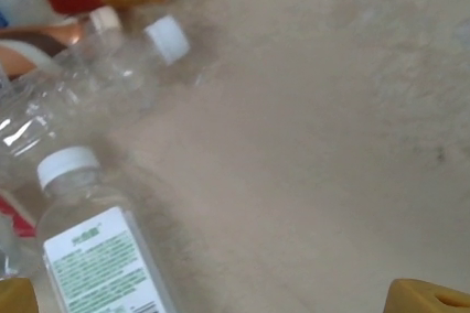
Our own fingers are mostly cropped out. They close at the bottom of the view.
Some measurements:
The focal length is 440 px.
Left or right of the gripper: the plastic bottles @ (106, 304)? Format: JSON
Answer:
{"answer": "left"}
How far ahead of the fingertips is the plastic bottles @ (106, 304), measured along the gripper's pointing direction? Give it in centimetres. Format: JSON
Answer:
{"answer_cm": 11.4}
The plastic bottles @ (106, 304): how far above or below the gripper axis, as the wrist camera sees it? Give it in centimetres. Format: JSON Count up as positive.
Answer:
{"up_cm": -12.6}
